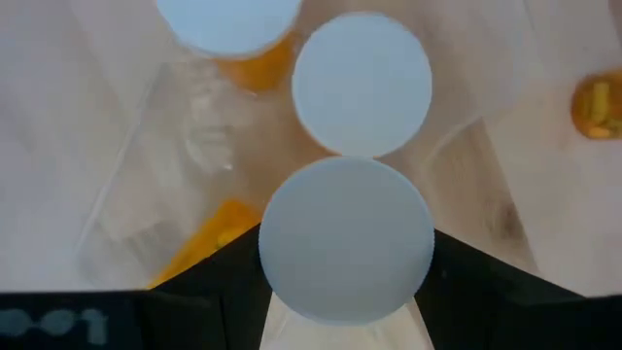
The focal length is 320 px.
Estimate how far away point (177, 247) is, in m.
0.171
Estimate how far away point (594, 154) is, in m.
0.180
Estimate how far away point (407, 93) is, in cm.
10.0
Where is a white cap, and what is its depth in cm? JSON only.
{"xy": [362, 81], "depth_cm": 9.8}
